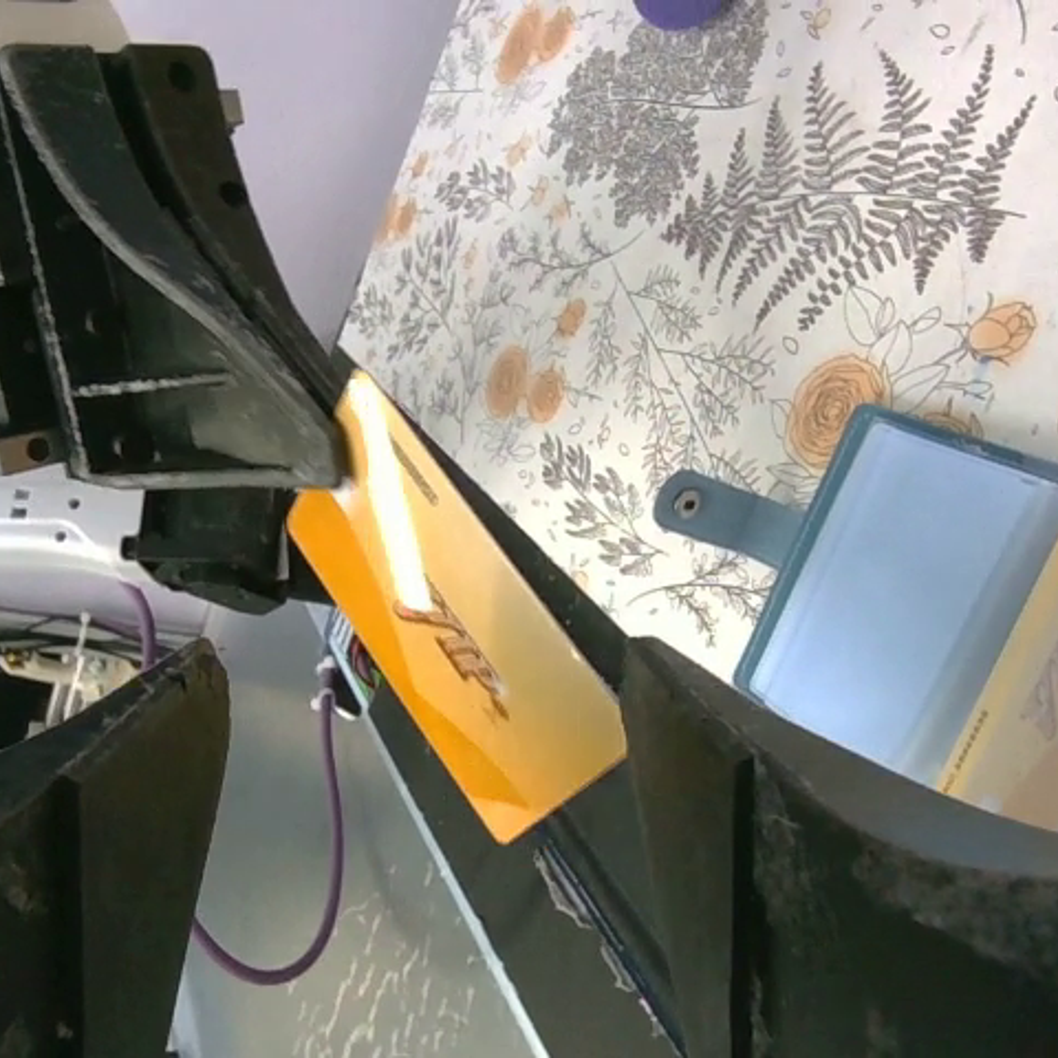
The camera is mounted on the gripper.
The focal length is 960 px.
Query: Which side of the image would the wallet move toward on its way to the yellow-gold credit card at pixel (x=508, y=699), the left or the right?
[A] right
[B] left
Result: [B]
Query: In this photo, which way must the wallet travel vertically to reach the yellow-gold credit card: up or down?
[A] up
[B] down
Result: [B]
